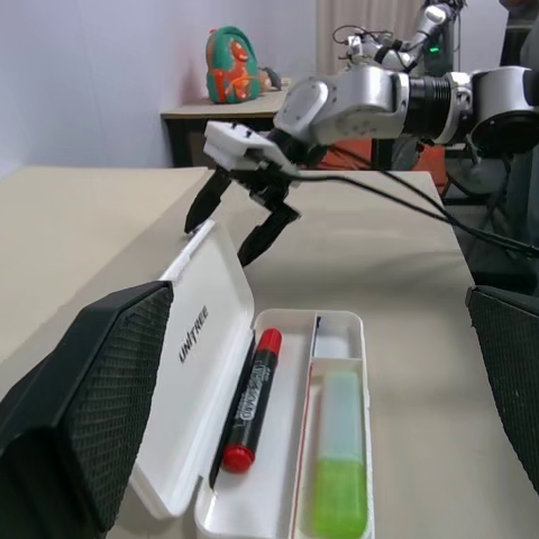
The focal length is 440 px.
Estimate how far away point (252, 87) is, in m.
1.422
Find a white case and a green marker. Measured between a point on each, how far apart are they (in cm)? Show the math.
White case: at (259, 504), depth ≈ 22.9 cm
Green marker: at (339, 485), depth ≈ 21.5 cm
Gap across the image ≈ 4.3 cm
Depth gap = 22.9 - 21.5 = 1.4 cm
Distance = √(gap across the image² + depth gap²) = √(4.3² + 1.4²) = 4.5 cm
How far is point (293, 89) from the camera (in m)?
0.415
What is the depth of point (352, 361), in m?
0.295
